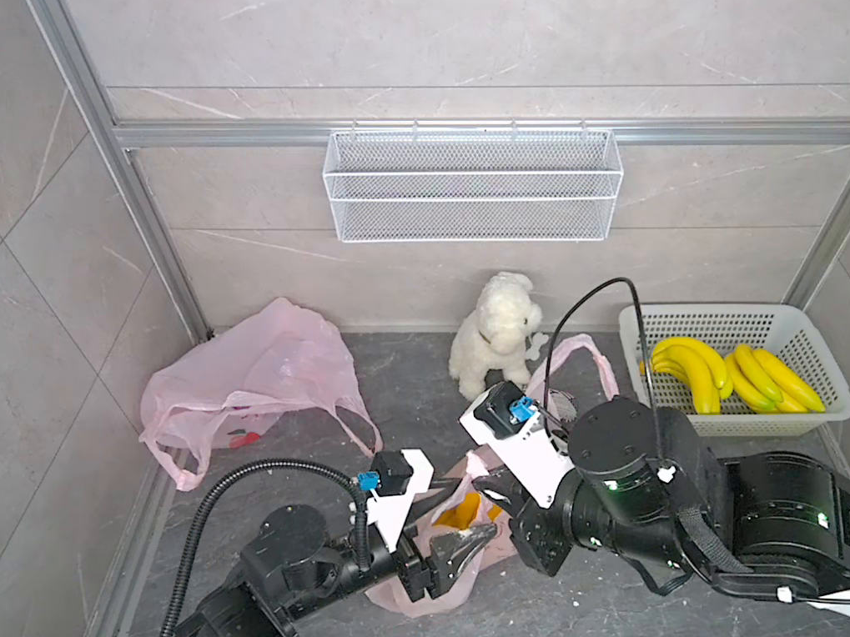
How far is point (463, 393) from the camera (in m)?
1.115
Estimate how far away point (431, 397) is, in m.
1.130
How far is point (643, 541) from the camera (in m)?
0.401
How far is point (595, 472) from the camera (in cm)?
35.3
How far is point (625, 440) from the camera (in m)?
0.357
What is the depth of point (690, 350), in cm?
108.9
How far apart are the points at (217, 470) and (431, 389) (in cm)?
39.7
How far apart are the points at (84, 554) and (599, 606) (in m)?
0.760
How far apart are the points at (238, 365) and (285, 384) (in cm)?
9.3
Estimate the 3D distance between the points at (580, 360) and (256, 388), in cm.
60.4
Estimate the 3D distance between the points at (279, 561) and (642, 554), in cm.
27.7
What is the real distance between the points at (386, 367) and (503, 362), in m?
0.243
